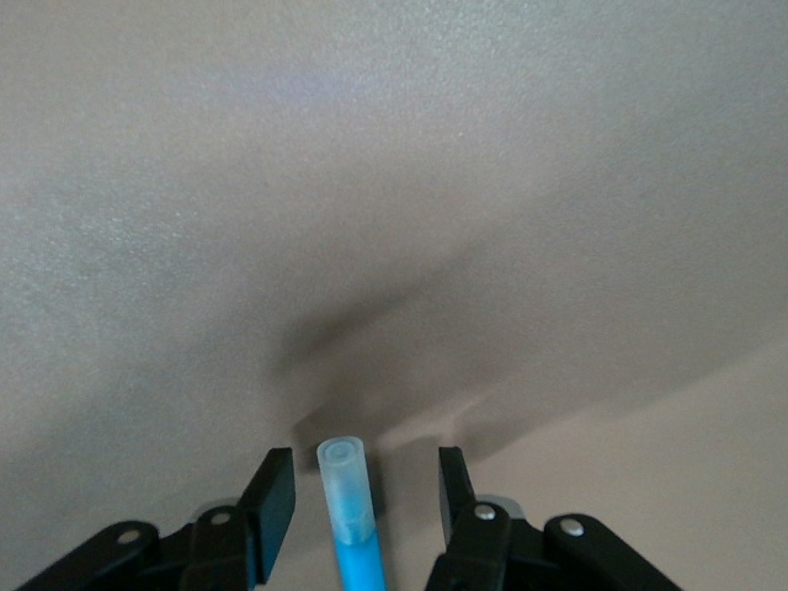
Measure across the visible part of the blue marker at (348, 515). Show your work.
Actual size ~ 1.5 cm
Edge pixels: (330, 519), (372, 512)
Apparent size = sqrt((372 - 330)**2 + (519 - 512)**2) = 43 px
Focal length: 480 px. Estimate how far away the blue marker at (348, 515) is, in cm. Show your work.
Depth = focal length * actual size / apparent size = 480 * 1.5 / 43 = 16.7 cm
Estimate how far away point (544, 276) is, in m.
0.149
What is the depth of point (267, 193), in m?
0.135
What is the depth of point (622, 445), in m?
0.173
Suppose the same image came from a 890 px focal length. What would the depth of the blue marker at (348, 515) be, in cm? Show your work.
Depth = focal length * actual size / apparent size = 890 * 1.5 / 43 = 31.0 cm
